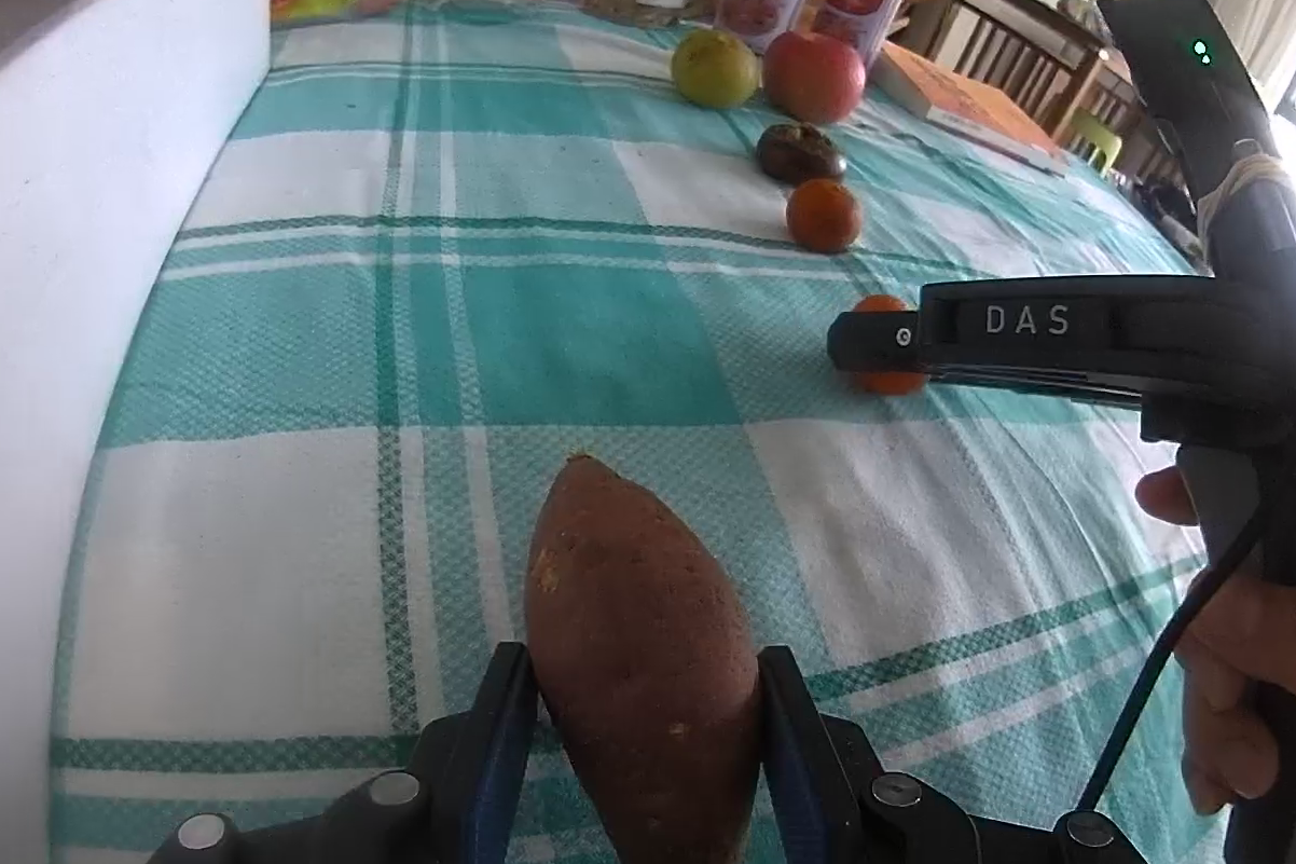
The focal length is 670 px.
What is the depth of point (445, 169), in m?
0.235
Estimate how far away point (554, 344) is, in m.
0.189
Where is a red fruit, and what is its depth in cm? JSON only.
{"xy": [812, 76], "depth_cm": 33.4}
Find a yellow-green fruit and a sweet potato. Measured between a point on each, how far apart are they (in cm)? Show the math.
Yellow-green fruit: at (716, 71), depth ~ 31.0 cm
Sweet potato: at (638, 631), depth ~ 10.3 cm
Gap in the image plane ~ 25.4 cm
Depth gap = 31.0 - 10.3 = 20.7 cm
Straight-line distance = sqrt(gap in the image plane**2 + depth gap**2) = sqrt(25.4**2 + 20.7**2) = 32.8 cm
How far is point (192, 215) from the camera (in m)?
0.188
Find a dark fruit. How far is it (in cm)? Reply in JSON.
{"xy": [795, 153], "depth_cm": 28.1}
